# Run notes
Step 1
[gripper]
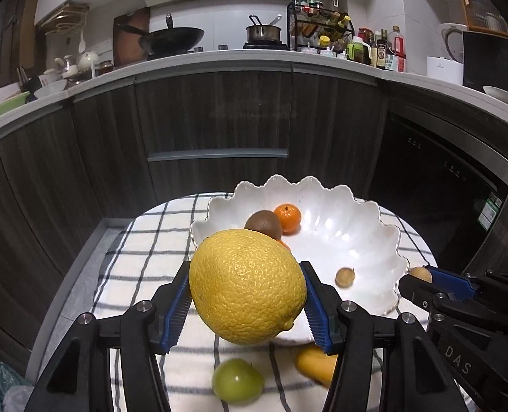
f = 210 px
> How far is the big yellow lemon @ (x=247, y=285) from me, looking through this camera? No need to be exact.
76 millimeters.
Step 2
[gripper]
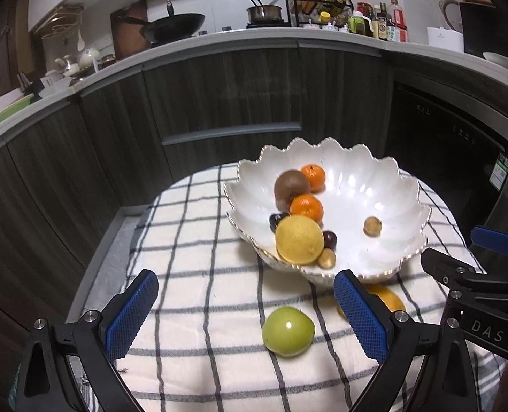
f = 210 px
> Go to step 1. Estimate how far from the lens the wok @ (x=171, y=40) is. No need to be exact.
686 millimeters.
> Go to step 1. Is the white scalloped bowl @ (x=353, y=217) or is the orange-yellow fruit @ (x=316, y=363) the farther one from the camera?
The white scalloped bowl.
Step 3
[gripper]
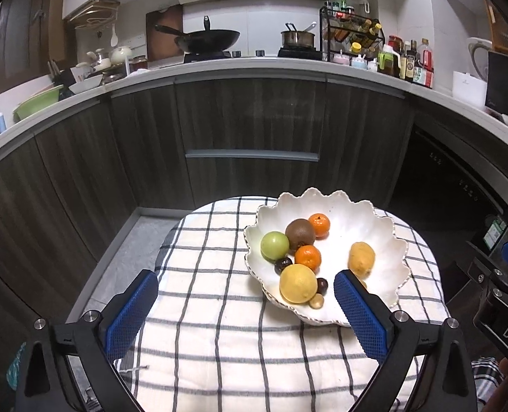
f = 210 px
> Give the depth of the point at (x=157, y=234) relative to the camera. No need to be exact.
1089 millimeters.
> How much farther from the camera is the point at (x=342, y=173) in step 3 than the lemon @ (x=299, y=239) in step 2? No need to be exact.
680 millimeters.
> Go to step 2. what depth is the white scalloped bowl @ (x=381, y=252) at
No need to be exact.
243 millimeters.
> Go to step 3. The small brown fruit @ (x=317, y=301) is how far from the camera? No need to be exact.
283 millimeters.
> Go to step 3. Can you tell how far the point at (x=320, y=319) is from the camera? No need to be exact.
269 millimeters.
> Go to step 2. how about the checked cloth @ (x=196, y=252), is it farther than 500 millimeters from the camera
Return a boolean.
False
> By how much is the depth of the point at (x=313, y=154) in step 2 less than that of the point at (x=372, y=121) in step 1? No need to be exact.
360 millimeters.
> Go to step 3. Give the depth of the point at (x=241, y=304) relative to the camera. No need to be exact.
308 millimeters.
